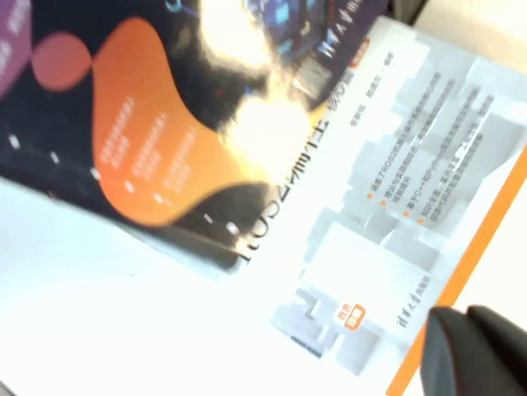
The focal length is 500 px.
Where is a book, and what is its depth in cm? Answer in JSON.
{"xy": [377, 230], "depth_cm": 29.0}
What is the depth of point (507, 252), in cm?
31.3
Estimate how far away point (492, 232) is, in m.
0.274
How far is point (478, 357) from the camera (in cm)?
9.1
